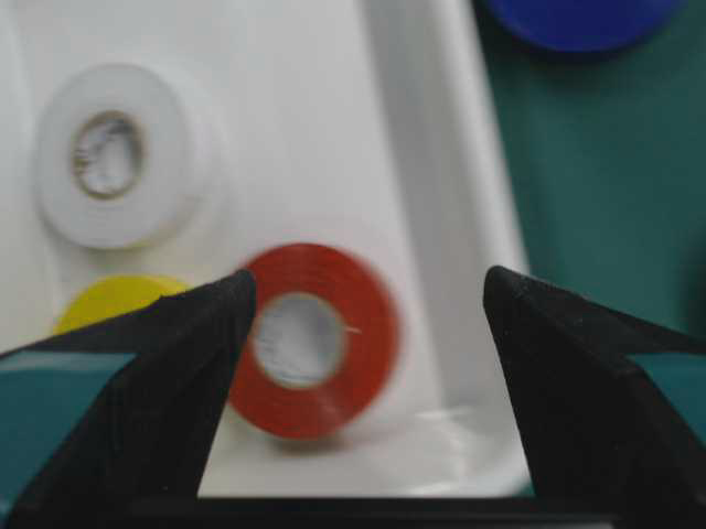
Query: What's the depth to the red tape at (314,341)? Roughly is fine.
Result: 28 centimeters
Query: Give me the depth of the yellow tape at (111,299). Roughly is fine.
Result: 29 centimeters
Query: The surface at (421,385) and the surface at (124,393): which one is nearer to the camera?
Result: The surface at (124,393)
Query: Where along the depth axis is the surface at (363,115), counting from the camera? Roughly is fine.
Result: 28 centimeters
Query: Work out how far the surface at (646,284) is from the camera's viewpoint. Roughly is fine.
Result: 25 centimeters
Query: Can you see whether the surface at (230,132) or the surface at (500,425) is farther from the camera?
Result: The surface at (230,132)
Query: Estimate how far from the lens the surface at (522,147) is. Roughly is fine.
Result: 26 centimeters
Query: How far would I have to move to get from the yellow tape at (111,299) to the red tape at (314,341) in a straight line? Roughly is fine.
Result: 9 centimeters
